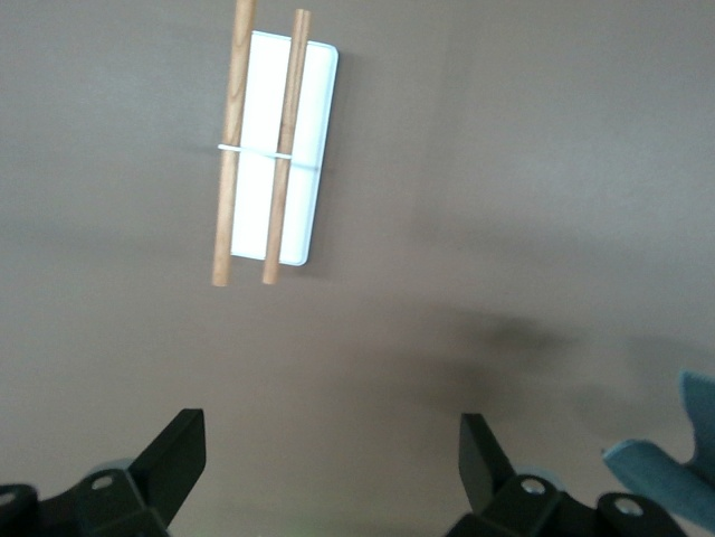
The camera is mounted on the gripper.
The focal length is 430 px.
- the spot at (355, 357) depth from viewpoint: 54.1 cm
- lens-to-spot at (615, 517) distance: 9.4 cm
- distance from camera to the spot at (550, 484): 10.7 cm
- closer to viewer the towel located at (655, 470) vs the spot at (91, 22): the towel located at (655, 470)
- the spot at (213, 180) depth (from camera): 49.1 cm
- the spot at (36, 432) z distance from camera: 56.1 cm
